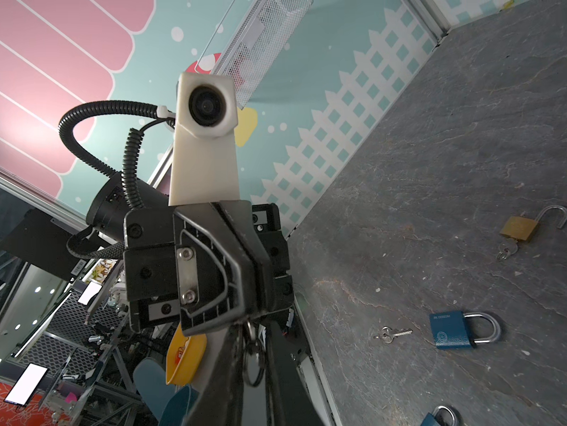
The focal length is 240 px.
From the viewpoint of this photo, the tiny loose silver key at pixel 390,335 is 36.2 cm away.
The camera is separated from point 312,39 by 64.4 cm.
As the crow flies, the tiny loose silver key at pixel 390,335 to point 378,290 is 6.9 cm.
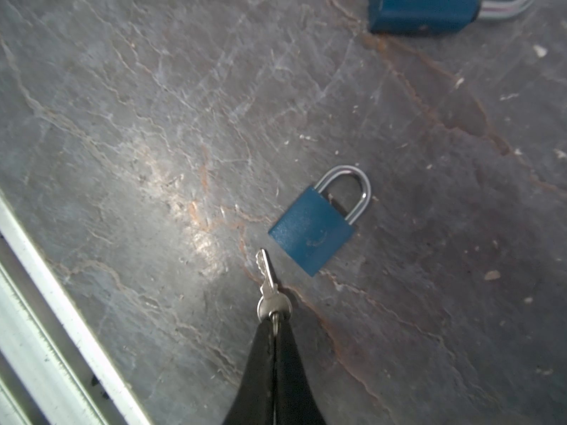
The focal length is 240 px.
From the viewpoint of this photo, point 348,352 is 10.8 cm away.
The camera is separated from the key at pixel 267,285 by 10.3 cm.
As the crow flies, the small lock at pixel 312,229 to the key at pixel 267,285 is 3.1 cm.
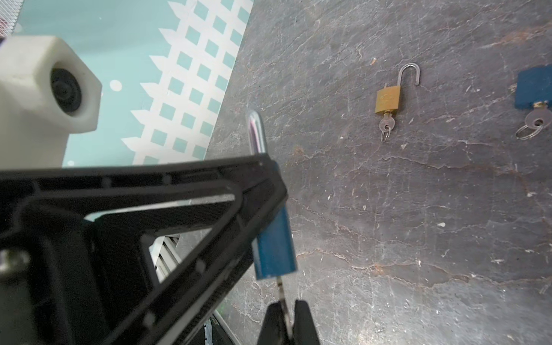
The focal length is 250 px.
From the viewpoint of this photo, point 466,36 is 21.9 cm away.
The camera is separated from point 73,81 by 12.2 cm.
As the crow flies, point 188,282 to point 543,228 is 21.4 cm.
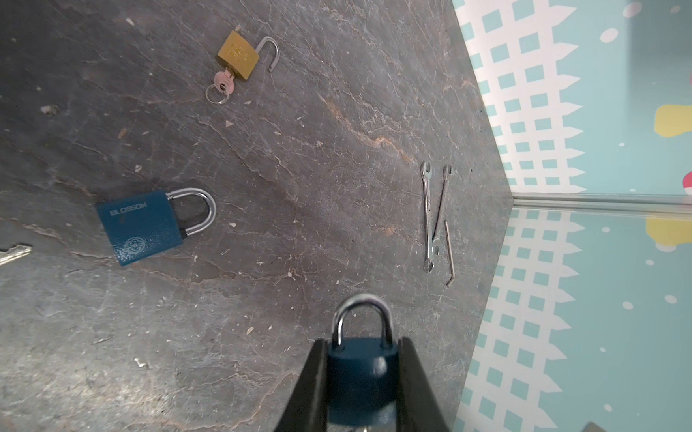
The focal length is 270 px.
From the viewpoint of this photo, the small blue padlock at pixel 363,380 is 7.8 cm away.
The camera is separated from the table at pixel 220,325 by 22.3 cm.
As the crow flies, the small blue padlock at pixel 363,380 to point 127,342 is 18.6 cm.
